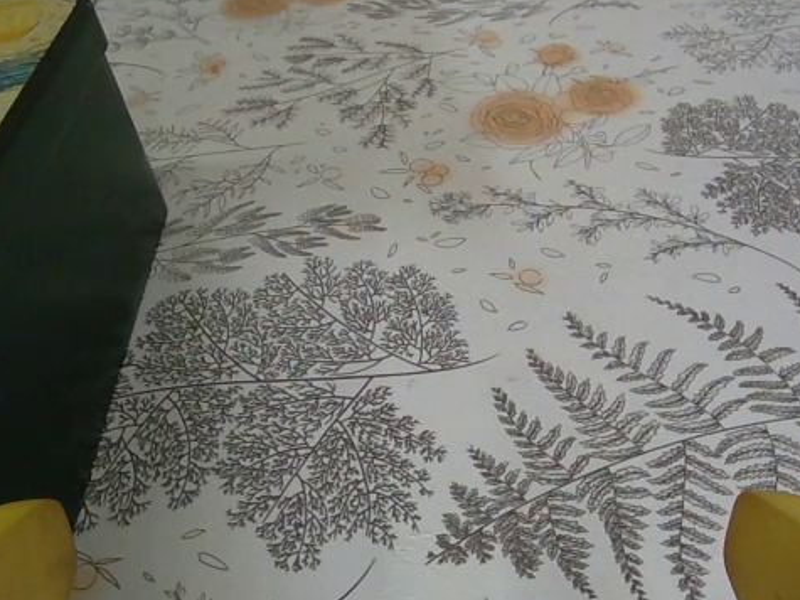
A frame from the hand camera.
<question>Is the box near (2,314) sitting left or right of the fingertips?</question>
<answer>left</answer>
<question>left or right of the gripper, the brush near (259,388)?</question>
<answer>Not in this picture.</answer>
